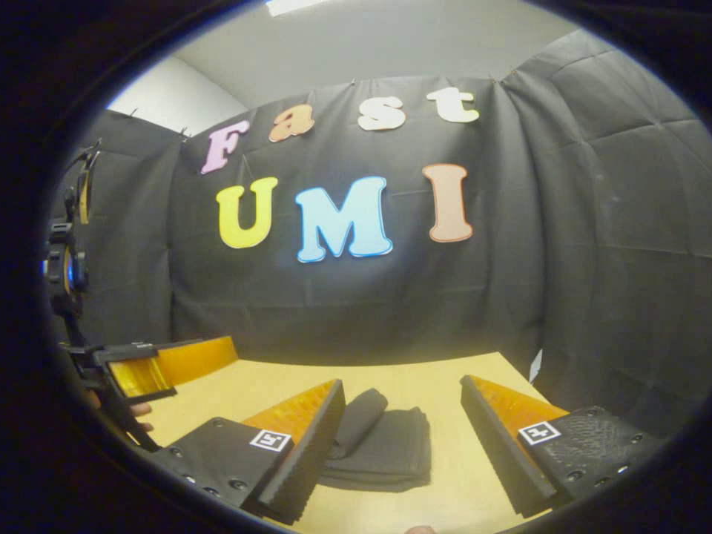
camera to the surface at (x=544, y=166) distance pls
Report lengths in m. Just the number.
0.586
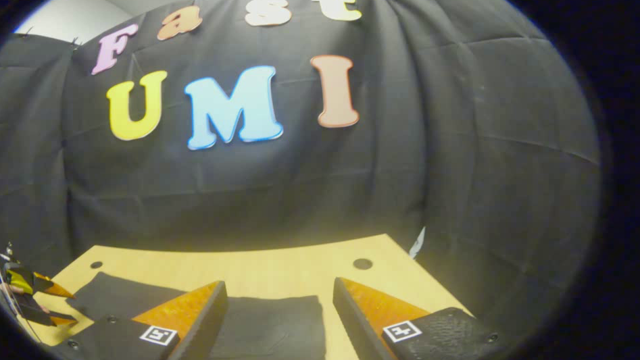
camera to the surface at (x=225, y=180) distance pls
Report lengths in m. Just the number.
0.655
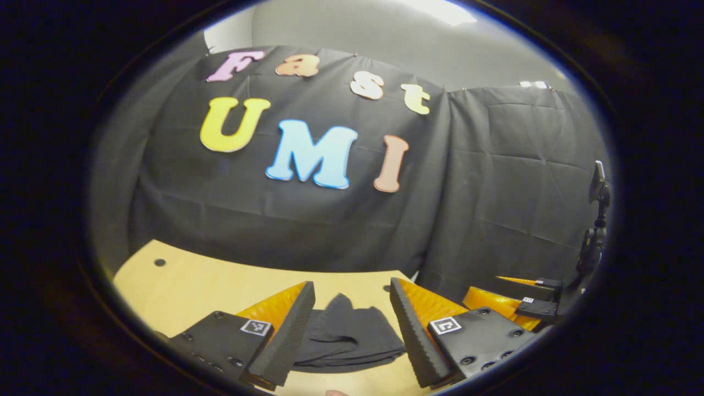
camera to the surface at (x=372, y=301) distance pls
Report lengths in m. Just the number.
0.560
